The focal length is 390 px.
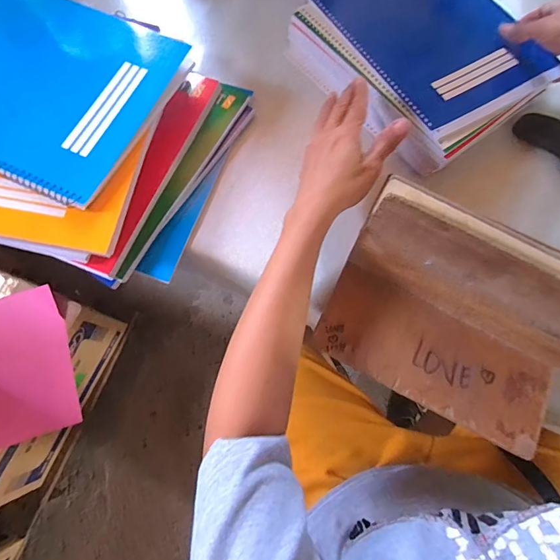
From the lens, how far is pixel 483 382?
35.8 centimetres

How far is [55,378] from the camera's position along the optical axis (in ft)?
2.56

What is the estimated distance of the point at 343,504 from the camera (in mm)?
447

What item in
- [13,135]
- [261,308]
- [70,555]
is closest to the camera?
[261,308]

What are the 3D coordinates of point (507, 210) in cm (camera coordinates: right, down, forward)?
(25.5, -8.0, 43.0)

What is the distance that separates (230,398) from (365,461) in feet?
0.85

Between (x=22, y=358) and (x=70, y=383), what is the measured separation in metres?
0.10

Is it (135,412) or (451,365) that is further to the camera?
(135,412)

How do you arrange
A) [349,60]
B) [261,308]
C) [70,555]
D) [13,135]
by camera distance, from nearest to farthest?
1. [261,308]
2. [13,135]
3. [349,60]
4. [70,555]

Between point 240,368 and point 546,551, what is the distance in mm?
221

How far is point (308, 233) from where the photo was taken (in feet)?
1.07

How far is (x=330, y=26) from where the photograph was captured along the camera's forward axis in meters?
0.42

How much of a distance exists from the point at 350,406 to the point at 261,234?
0.876ft

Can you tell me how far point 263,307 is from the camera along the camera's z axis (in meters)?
0.32

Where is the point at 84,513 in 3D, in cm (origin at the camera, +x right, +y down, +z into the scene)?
(-48.5, 56.9, 106.0)

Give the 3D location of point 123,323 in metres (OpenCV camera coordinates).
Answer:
(-0.408, 0.106, 1.052)

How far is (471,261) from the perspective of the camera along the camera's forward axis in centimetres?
30.2

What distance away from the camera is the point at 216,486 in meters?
0.28

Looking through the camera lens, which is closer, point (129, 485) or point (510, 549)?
point (510, 549)

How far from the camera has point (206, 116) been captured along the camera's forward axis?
425 millimetres

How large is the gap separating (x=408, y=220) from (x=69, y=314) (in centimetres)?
72.8

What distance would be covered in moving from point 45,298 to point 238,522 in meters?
0.69

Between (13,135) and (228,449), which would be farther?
(13,135)
